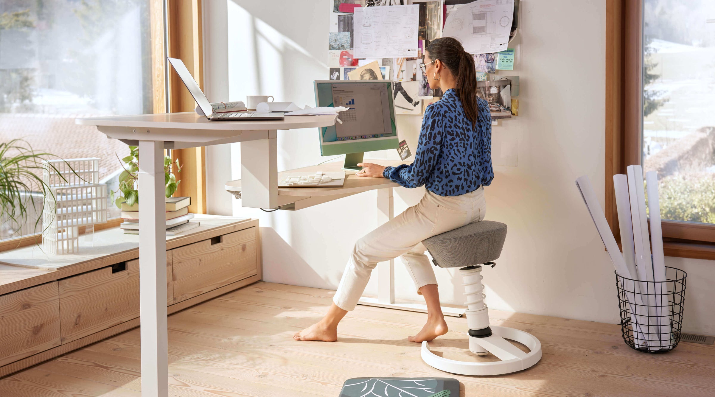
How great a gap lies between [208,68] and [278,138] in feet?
2.00

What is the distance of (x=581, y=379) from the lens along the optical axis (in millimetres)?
2105

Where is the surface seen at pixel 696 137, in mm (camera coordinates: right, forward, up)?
(1427, 2508, 256)

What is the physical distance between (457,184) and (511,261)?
2.80ft

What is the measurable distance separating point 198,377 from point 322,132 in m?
1.07

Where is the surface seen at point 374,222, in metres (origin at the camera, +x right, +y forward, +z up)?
(0.09, 3.09, -0.12)

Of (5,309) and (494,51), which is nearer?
(5,309)

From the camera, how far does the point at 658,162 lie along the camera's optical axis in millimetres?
2594

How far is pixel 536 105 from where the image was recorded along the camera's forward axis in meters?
2.69

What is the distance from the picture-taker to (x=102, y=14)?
9.70 ft

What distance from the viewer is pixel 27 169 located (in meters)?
2.63

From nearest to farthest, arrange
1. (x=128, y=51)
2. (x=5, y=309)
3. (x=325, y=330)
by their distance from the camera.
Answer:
1. (x=5, y=309)
2. (x=325, y=330)
3. (x=128, y=51)

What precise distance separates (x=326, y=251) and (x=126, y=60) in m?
1.45

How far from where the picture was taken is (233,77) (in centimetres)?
333

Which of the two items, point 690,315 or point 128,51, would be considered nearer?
point 690,315

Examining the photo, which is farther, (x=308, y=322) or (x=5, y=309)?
(x=308, y=322)

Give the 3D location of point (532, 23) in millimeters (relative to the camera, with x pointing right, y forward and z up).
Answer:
(779, 2648, 778)

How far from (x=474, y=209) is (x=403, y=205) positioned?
2.60 feet

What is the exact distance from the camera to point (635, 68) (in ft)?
8.45

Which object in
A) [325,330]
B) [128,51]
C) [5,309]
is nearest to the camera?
[5,309]

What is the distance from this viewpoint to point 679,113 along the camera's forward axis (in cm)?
253

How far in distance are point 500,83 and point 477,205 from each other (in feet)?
2.46

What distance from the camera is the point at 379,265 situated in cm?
295
